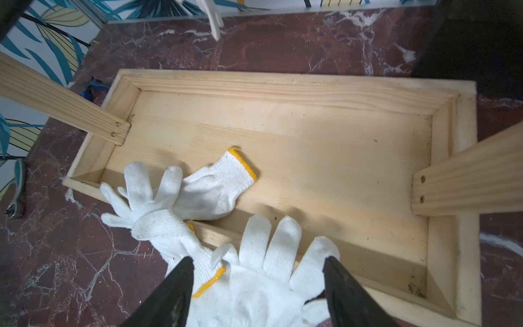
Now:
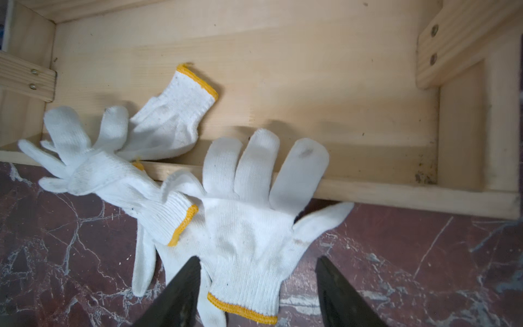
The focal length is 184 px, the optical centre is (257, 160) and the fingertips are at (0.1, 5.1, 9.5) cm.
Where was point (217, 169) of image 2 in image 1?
[252, 246]
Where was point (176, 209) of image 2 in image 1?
[208, 266]
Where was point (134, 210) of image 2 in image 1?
[174, 260]
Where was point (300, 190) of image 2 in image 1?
[315, 281]
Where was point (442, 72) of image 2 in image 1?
[428, 211]
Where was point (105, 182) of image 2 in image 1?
[163, 235]
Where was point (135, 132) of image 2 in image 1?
[185, 190]
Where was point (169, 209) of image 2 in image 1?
[201, 266]
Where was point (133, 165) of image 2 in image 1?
[187, 226]
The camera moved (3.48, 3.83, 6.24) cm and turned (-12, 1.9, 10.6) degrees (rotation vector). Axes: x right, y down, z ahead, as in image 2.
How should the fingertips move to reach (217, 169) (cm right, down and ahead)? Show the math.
In image 1: (252, 246)
Lens distortion: small
Without the rotation = (252, 246) rotated by (12, -1.9, -10.6) degrees = (258, 203)
Disparity in x = 258 - 217 = 41 px
Pixels from centre = 258 - 257 = 1 px
Depth = (focal length * move right - pixels from centre * move ahead) / disparity = (184 * 3.48 - 1 * 6.24) / 41 = (640.32 - 6.24) / 41 = 634.08 / 41 = 15.5 cm
Right of the camera = (x - centre x) * depth / focal length = (217 - 257) * 15.5 / 184 = -3.4 cm
Down from the camera = (y - centre y) * depth / focal length = (169 - 160) * 15.5 / 184 = 0.8 cm
From the fingertips = (right, down, depth) - fingertips = (-3.4, 0.8, 15.5) - (0.1, 5.1, 9.5) = (-3.5, -4.3, 6.0) cm
Would the fingertips close on that exact spot? no
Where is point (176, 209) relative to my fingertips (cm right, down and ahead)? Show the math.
In image 1: (208, 266)
Lens distortion: small
Without the rotation = (208, 266) rotated by (12, -1.9, -10.6) degrees = (222, 227)
Disparity in x = 222 - 176 = 46 px
Pixels from centre = 222 - 257 = -35 px
Depth = (focal length * move right - pixels from centre * move ahead) / disparity = (184 * 3.48 - (-35) * 6.24) / 46 = (640.32 - (-218.4)) / 46 = 858.72 / 46 = 18.7 cm
Right of the camera ~ -8.2 cm
Down from the camera ~ 4.6 cm
From the fingertips = (right, down, depth) - fingertips = (-8.2, 4.6, 18.7) - (0.1, 5.1, 9.5) = (-8.3, -0.5, 9.2) cm
Would the fingertips close on that exact spot? no
